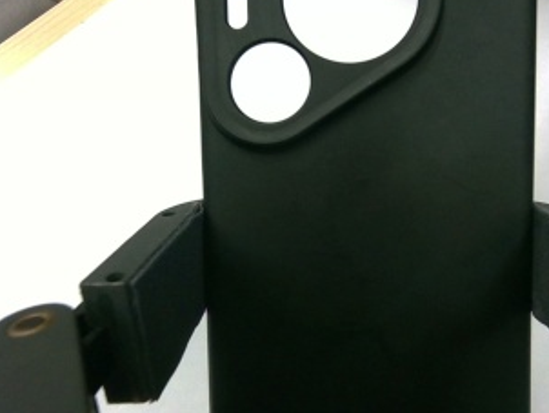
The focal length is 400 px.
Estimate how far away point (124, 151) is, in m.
0.243
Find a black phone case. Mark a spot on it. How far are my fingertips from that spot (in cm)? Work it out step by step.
Where the fingertips would meet: pixel (366, 221), depth ~ 11.4 cm
Black phone case: pixel (368, 197), depth ~ 8.2 cm
Ahead = object depth - fingertip depth = 8.2 - 11.4 = -3.2 cm
Right of the fingertips ~ -0.2 cm
Down from the fingertips ~ -0.7 cm
Straight-line distance = sqrt(ahead**2 + right**2 + down**2) = sqrt((-3.2)**2 + (-0.2)**2 + (-0.7)**2) = 3.3 cm
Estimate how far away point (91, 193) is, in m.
0.229
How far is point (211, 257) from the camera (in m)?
0.086
